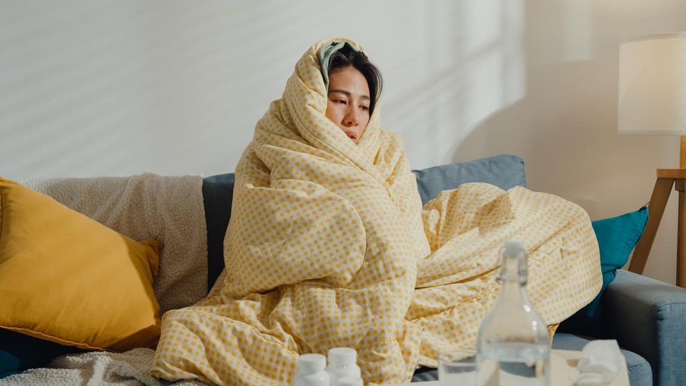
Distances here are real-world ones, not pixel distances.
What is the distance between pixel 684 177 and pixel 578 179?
43 centimetres

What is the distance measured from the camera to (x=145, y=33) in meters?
2.24

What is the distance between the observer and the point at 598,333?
5.93 feet

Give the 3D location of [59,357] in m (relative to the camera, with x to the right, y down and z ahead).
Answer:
(-0.69, 0.40, 1.60)

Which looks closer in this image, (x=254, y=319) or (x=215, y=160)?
(x=254, y=319)

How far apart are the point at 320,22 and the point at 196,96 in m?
0.53

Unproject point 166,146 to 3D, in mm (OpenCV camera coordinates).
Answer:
(-612, -163, 2285)

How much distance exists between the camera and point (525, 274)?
814mm

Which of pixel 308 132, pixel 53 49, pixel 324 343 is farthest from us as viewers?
pixel 53 49

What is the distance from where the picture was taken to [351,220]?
5.28ft

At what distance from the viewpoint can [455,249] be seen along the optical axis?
5.60ft

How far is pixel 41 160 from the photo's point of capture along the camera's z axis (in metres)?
2.17

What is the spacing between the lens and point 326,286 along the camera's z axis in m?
1.57

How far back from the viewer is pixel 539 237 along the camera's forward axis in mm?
1769

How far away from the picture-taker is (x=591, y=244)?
1801 mm

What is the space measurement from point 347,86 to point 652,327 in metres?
1.07

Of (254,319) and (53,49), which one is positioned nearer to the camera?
(254,319)

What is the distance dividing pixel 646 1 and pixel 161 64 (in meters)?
1.94

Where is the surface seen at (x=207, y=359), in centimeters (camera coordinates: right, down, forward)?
(-30, 36, 143)

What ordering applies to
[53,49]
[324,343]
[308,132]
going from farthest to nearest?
1. [53,49]
2. [308,132]
3. [324,343]

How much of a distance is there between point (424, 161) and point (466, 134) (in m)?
0.21

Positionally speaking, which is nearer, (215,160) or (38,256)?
(38,256)

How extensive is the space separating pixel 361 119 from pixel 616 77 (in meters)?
1.30
